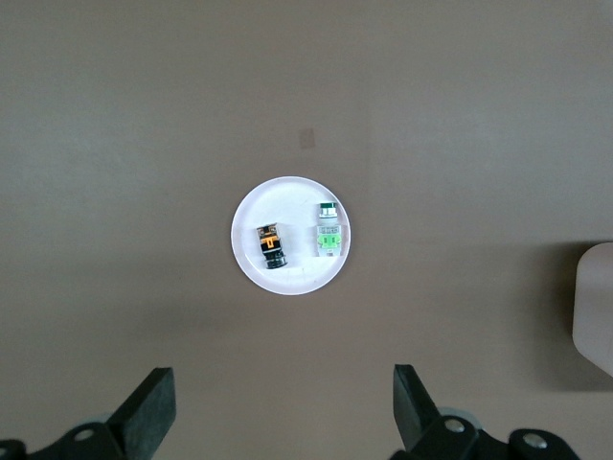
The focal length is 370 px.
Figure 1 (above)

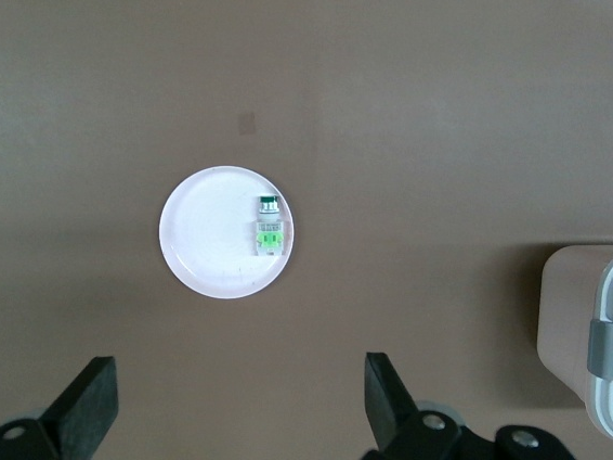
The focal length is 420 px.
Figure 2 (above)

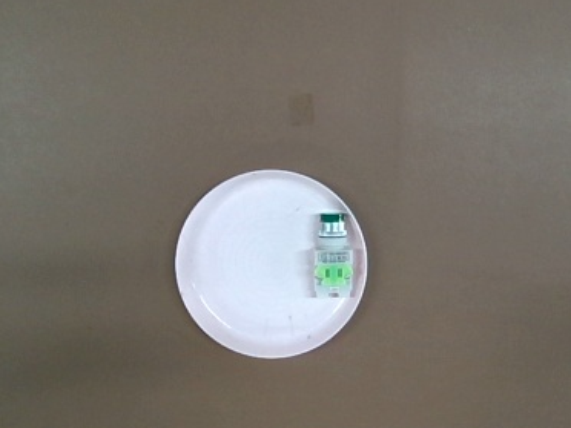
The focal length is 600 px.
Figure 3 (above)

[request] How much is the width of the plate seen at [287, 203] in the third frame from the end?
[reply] 186 millimeters.
